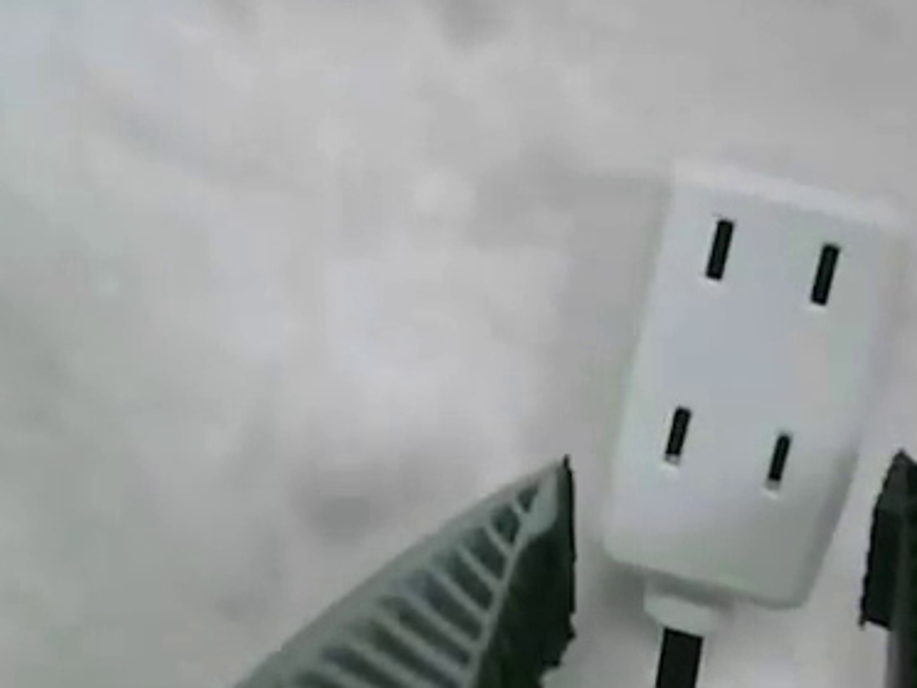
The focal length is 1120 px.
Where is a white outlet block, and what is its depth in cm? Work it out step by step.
Position in the image: (748, 371)
Opposite edges: (704, 590), (796, 185)
Apparent span = √((796 - 704)² + (590 - 185)²) = 415 px
Physical span ≈ 4.7 cm
Depth = focal length · physical span / apparent span = 1120 · 4.7 / 415 = 12.7 cm
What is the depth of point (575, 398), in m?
0.141
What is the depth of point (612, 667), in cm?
14.7
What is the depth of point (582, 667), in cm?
14.7
